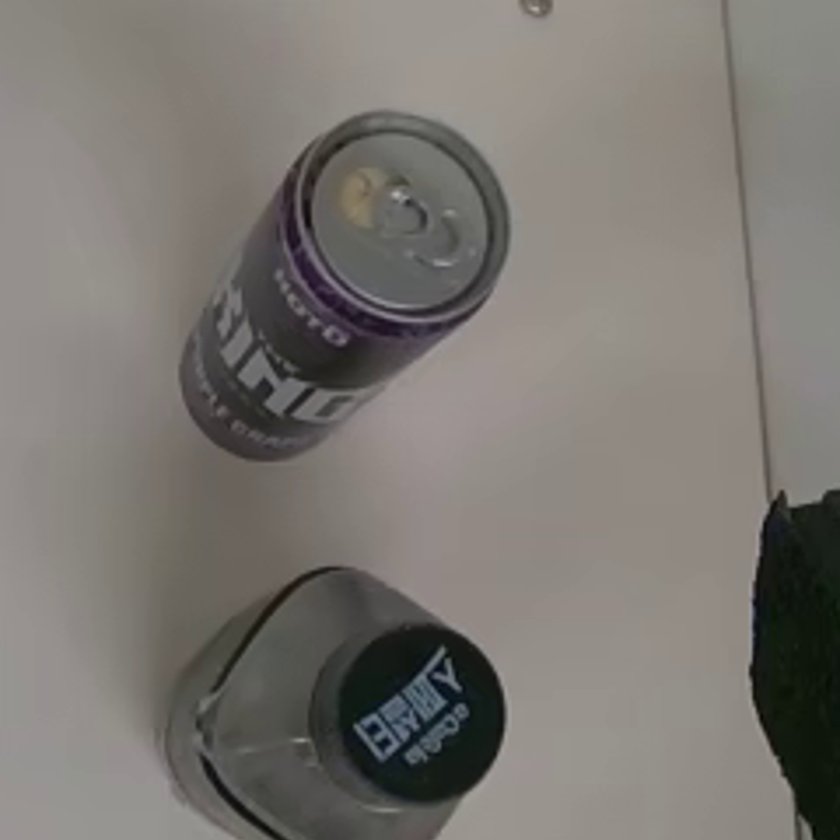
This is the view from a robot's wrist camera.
[INFO] the can at (379,239) to the bottle at (334,726) straight line: 11.5 cm.
[INFO] the can at (379,239) width (real): 5.3 cm.
